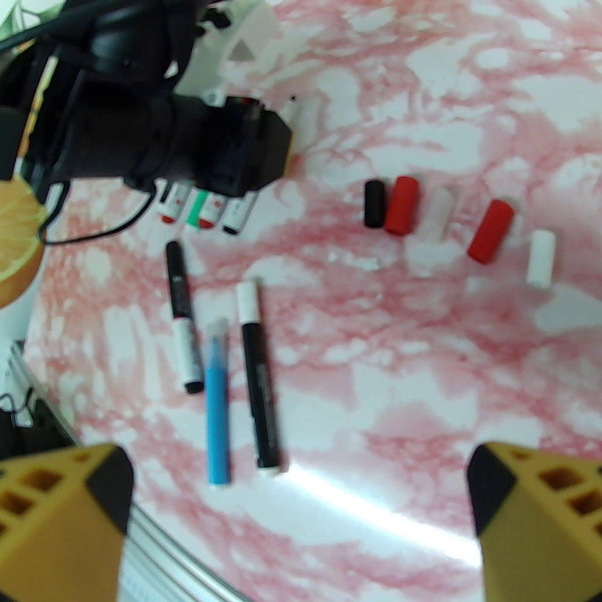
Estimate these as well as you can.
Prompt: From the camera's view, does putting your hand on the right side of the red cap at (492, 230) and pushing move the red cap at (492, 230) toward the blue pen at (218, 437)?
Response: Yes

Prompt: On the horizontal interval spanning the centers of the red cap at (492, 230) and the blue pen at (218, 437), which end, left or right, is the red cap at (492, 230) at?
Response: Right

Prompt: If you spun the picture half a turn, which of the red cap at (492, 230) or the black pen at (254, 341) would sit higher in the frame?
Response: The black pen

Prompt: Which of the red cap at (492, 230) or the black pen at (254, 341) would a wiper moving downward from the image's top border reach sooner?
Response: The red cap

